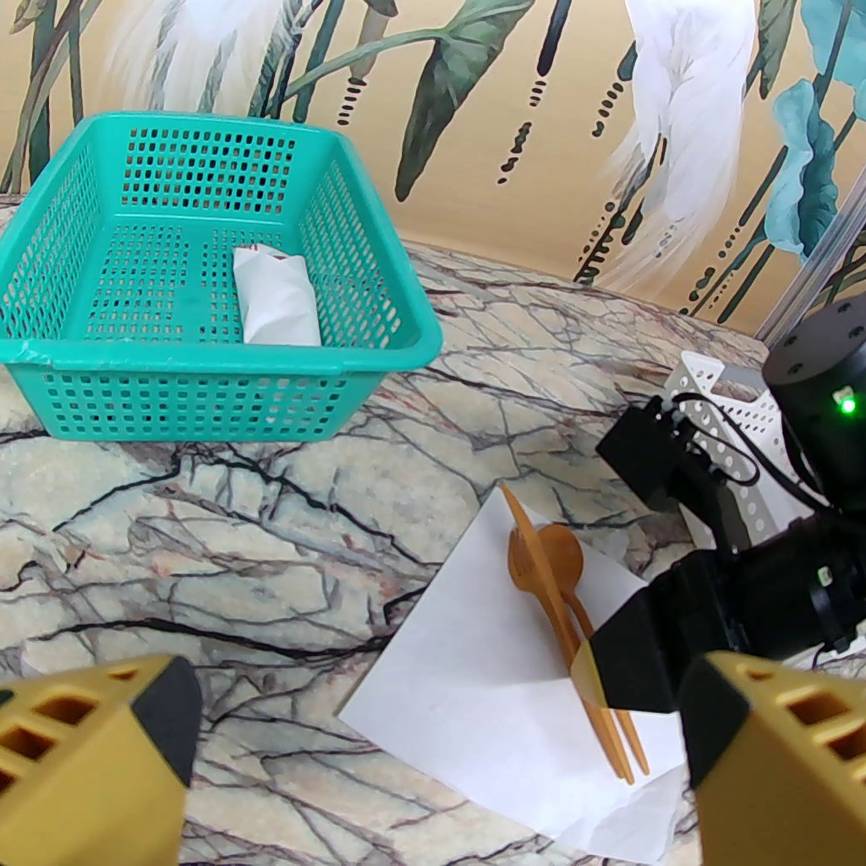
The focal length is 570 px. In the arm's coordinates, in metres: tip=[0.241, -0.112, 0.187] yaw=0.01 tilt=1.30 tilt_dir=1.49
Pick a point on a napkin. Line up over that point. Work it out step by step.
Napkin: at (276, 296)
Spot straight below the gripper: (295, 789)
Offset right in the picture ≈ -0.061 m
Offset up in the picture ≈ 0.322 m
Picture right, in the arm's axes = (cos(yaw), sin(yaw)) = (cos(0.01), sin(0.01)) = (1.000, 0.010)
Picture up, in the arm's axes = (-sin(yaw), cos(yaw)) = (-0.010, 1.000)
Move = offset right * picture right + offset up * picture up = -0.061 * (1.000, 0.010) + 0.322 * (-0.010, 1.000) = (-0.064, 0.321) m
Target = tip + move = (0.241, -0.112) + (-0.064, 0.321) = (0.177, 0.209) m
Distance to move = sqrt((-0.064)^2 + 0.321^2) = 0.327 m
Lined up already (within 0.02 m)? 0.327 >= 0.02, so no
